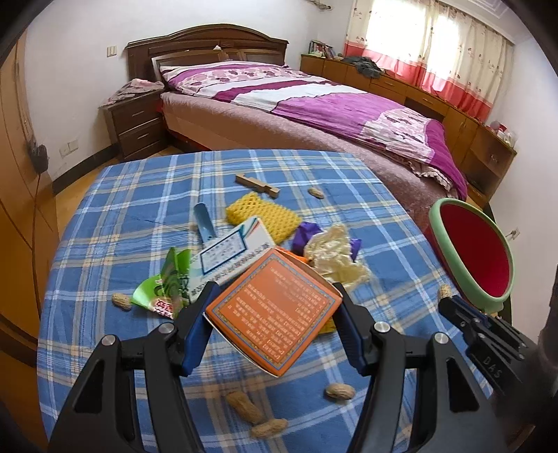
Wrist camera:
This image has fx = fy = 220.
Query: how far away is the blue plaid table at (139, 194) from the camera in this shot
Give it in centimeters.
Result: Around 28.5 centimeters.
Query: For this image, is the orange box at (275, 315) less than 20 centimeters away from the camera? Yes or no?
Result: Yes.
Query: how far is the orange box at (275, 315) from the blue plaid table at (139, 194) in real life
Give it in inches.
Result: Around 12.1 inches.
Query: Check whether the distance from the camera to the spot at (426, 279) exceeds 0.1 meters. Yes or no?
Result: Yes.
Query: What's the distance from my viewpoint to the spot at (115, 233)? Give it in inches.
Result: Around 9.0 inches.
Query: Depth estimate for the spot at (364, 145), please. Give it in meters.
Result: Around 0.728 meters.
